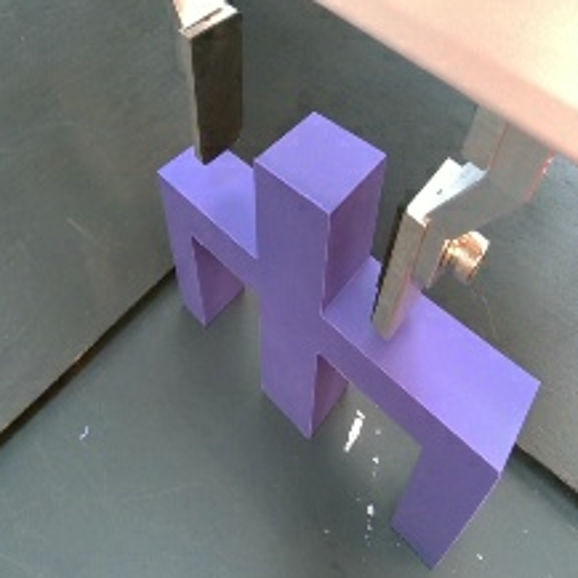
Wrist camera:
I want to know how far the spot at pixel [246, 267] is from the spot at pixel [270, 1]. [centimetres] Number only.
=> 15.3
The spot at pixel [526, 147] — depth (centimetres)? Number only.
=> 8.7
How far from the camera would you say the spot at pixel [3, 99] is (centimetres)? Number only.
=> 18.8
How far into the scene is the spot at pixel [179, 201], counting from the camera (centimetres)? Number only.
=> 18.0
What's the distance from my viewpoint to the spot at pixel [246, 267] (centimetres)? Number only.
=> 16.4
